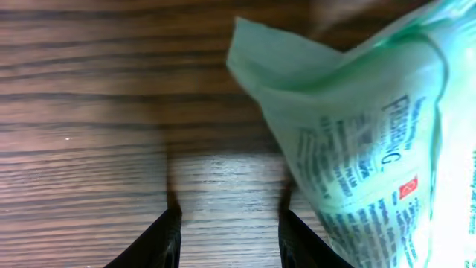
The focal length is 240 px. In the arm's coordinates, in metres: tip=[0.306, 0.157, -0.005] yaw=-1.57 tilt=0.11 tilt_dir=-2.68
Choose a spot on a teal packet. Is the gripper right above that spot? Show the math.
Teal packet: pixel (355, 103)
Spot straight below the gripper: (234, 216)
Offset right in the picture ≈ 0.034 m
Offset up in the picture ≈ 0.050 m
Picture right, in the arm's axes = (cos(yaw), sin(yaw)) = (cos(-1.57), sin(-1.57)) = (0.001, -1.000)
Picture up, in the arm's axes = (-sin(yaw), cos(yaw)) = (1.000, 0.001)
Move = offset right * picture right + offset up * picture up = 0.034 * (0.001, -1.000) + 0.050 * (1.000, 0.001) = (0.050, -0.034) m
Goal = tip + move = (0.306, 0.157) + (0.050, -0.034) = (0.356, 0.123) m
Length of the move = sqrt(0.050^2 + (-0.034)^2) = 0.060 m
Lined up (within 0.02 m)? 0.060 >= 0.02, so no
